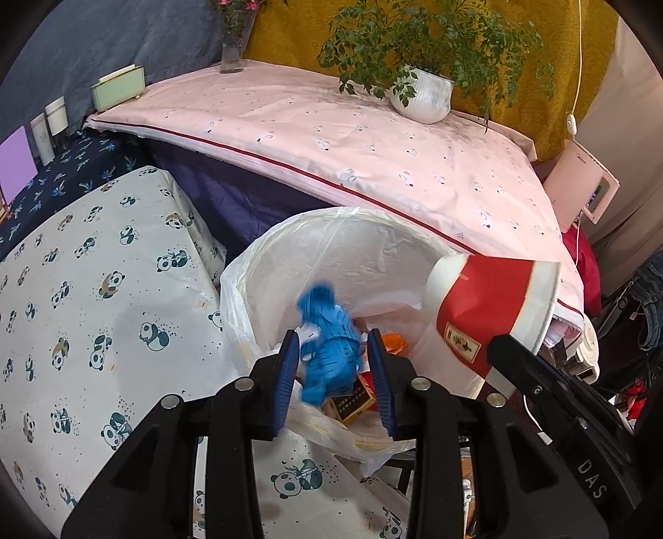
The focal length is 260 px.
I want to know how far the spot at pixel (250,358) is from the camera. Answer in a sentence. It's 6.6 inches away.
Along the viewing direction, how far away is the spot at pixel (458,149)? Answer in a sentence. Its depth is about 18.2 inches.
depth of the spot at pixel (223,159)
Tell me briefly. 13.1 inches, roughly.
